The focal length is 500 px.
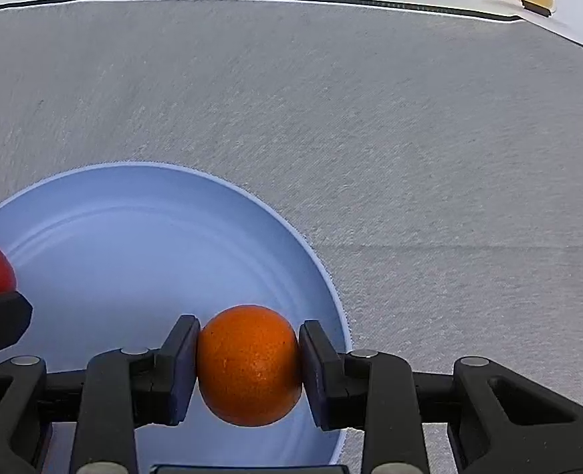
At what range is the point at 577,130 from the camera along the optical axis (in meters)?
0.322

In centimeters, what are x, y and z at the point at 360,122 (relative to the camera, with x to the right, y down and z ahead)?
(4.3, -7.0, 30.1)

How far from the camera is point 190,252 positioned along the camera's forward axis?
9.50 inches

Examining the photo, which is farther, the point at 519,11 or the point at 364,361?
the point at 519,11

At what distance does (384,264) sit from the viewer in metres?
0.257

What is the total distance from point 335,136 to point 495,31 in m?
0.190

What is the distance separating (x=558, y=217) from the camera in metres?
0.283

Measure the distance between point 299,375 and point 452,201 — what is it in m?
0.186

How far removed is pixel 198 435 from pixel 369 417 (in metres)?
0.145

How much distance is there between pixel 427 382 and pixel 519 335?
177 millimetres

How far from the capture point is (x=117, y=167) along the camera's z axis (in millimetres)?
238

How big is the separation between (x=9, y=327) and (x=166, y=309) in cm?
9.5

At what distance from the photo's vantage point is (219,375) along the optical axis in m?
0.124

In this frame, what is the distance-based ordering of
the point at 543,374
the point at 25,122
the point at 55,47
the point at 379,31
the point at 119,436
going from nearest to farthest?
the point at 119,436
the point at 543,374
the point at 25,122
the point at 55,47
the point at 379,31

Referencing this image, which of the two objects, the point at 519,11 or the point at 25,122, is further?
the point at 519,11

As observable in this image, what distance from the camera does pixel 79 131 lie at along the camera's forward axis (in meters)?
0.279

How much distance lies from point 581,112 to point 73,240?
36.5 centimetres

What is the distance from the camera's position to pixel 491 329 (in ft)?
0.799

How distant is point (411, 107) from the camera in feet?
1.025

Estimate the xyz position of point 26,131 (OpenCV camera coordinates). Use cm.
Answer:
(-16.4, -6.5, 27.4)

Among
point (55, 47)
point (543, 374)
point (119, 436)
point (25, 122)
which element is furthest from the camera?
point (55, 47)

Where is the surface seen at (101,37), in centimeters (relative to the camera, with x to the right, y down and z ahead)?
(-13.5, -14.3, 31.9)

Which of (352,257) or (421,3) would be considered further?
(421,3)
